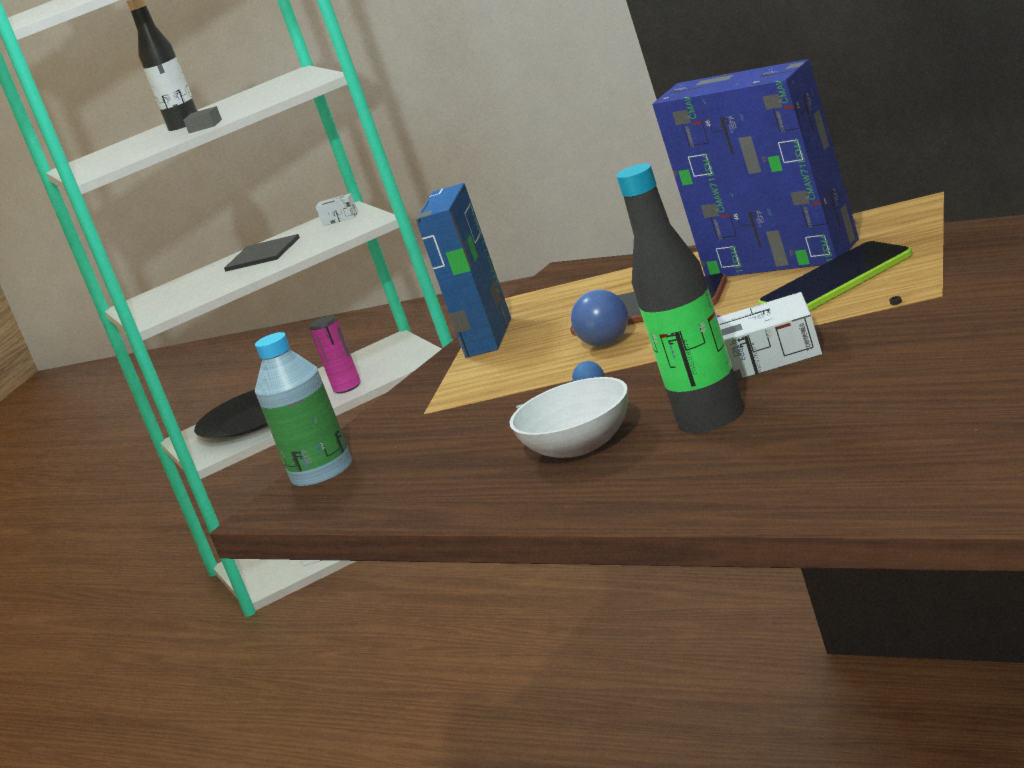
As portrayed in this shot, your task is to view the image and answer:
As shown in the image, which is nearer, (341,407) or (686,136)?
(686,136)

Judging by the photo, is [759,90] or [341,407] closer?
[759,90]

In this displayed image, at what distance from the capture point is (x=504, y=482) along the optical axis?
5.719ft

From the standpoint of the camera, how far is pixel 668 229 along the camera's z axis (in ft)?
5.44

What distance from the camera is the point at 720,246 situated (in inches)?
80.14

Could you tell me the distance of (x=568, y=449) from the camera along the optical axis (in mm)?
1718

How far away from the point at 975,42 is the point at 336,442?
0.88 metres

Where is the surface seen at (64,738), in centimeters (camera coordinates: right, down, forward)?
(-74.4, 59.0, 331.6)

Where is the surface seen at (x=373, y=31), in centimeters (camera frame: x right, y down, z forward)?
(-32.6, -82.9, 468.5)

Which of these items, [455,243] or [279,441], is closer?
[279,441]

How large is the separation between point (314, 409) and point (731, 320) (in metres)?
0.40

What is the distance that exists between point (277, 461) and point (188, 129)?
1028 mm

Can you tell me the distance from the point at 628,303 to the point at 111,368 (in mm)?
3442

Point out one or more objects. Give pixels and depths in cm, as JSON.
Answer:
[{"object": "box", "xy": [757, 170], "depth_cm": 197.4}]

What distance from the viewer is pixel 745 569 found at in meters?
3.09

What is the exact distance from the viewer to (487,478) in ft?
5.79

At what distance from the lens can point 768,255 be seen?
2.01 metres

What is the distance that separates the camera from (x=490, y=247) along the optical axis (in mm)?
4834
